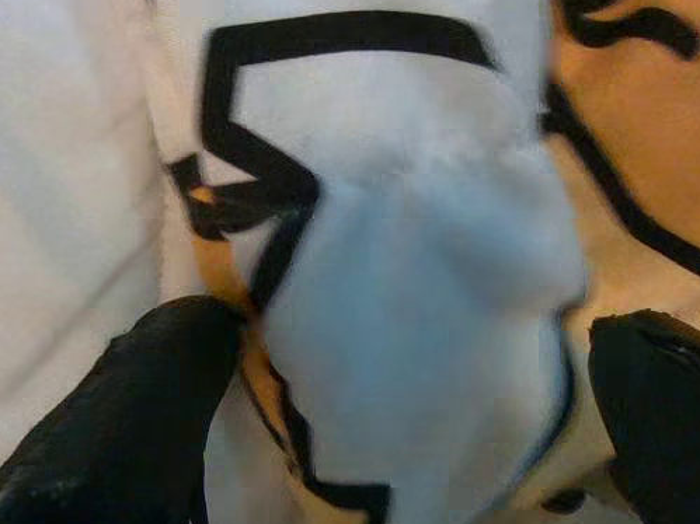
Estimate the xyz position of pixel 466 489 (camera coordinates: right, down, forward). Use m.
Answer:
(0.022, 0.044, 0.108)

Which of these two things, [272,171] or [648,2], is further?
[648,2]

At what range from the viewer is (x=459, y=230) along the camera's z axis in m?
0.09

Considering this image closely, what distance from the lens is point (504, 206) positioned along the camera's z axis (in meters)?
0.09

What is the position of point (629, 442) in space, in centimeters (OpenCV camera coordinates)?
(4.2, 2.7, 8.4)

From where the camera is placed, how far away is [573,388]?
11.1 centimetres

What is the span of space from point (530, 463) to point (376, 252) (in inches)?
2.22

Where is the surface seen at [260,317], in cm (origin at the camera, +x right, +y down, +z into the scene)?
(-1.5, 0.9, 9.4)

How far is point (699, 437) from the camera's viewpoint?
0.228ft

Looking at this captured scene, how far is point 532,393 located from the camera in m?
0.10

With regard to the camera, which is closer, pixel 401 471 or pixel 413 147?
pixel 413 147

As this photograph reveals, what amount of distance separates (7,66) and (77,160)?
16 millimetres

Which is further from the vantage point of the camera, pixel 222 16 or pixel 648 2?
pixel 648 2

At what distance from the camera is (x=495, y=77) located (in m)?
0.08

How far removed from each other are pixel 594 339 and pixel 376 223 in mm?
45

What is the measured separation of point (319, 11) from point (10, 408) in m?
0.08

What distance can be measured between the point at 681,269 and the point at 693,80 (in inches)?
1.57

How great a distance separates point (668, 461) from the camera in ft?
0.25

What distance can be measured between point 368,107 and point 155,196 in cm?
4.5

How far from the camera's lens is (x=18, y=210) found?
9.1 centimetres

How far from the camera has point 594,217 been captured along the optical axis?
11.8cm
